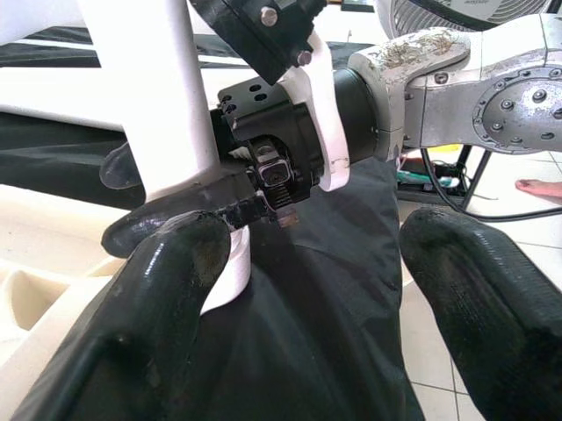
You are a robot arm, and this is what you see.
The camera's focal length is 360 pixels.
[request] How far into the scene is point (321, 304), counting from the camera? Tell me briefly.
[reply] About 23.5 centimeters.
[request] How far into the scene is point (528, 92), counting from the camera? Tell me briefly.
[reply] About 15.9 centimeters.
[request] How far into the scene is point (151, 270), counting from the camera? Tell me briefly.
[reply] About 6.7 centimeters.
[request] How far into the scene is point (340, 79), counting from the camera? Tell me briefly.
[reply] About 17.1 centimeters.
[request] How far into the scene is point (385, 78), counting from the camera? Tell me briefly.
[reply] About 16.0 centimeters.
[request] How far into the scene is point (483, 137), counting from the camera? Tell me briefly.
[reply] About 17.7 centimeters.
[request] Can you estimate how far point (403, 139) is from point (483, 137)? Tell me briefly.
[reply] Estimated: 4.1 centimeters.
